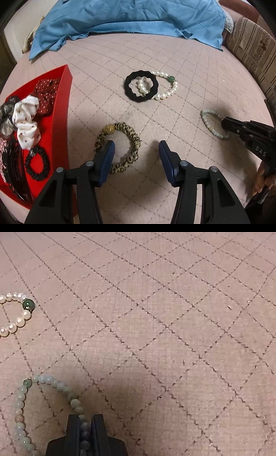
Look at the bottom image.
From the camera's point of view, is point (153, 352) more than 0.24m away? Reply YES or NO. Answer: NO.
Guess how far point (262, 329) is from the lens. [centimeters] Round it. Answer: 16cm.
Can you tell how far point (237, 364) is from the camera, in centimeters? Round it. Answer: 14cm.
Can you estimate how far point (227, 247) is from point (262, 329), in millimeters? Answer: 129mm.
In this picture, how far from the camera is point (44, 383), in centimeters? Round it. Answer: 14cm.
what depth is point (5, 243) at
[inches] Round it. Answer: 12in.
